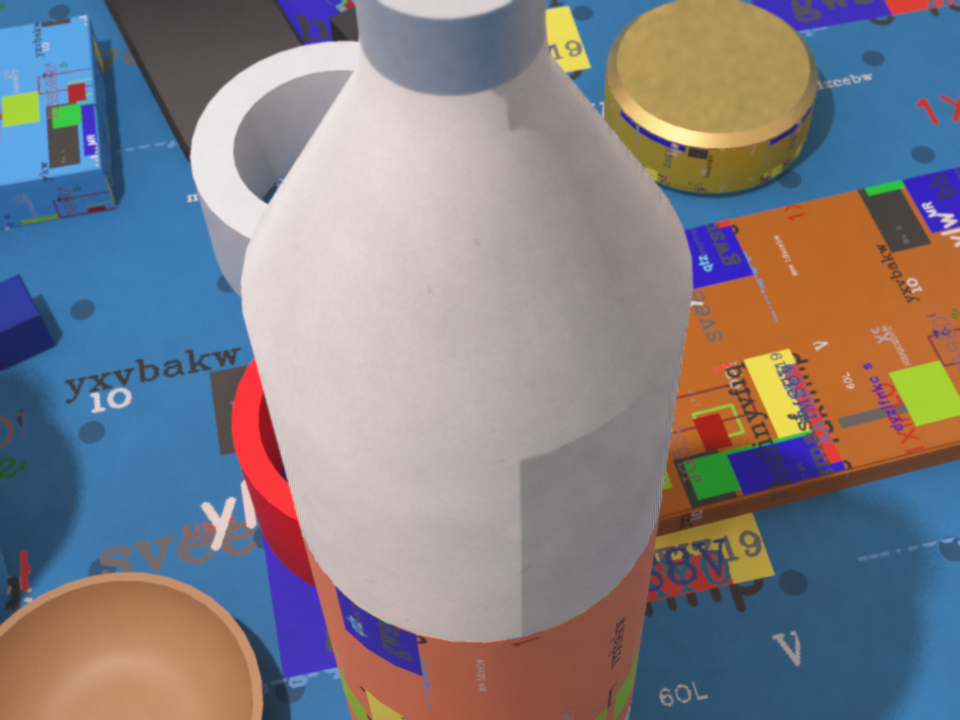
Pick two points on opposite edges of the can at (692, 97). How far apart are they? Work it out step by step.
Real span ≈ 8.3 cm
Edge pixels: (605, 97), (815, 97)
Span in pixels = 815 − 605 = 210 px
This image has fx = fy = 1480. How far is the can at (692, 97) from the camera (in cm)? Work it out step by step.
Depth = focal length × real span / span in pixels = 1480 × 8.3 / 210 = 58.5 cm
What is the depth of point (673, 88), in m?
0.588
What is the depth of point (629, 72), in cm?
59.4
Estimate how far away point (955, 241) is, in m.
0.569
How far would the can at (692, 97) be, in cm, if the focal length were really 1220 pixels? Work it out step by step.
Depth = focal length × real span / span in pixels = 1220 × 8.3 / 210 = 48.2 cm
